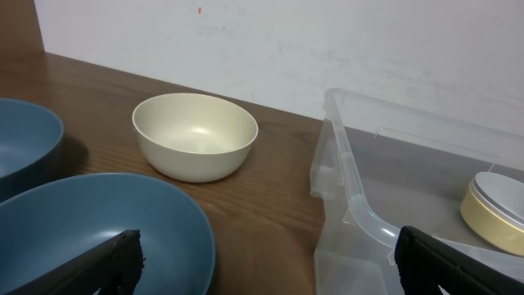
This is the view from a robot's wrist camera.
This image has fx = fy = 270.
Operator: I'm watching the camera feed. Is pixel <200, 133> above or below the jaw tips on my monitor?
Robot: Above
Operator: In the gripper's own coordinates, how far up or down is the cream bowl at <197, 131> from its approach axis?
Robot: Down by 96 millimetres
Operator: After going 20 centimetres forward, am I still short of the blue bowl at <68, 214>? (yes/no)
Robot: No
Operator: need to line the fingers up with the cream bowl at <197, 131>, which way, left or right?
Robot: Left
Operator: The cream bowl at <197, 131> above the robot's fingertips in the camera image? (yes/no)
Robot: Yes
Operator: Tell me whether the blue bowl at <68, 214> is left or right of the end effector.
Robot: Left
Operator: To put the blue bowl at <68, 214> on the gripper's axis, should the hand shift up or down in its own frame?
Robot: Down
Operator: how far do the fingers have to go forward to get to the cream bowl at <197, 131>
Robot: 335 millimetres
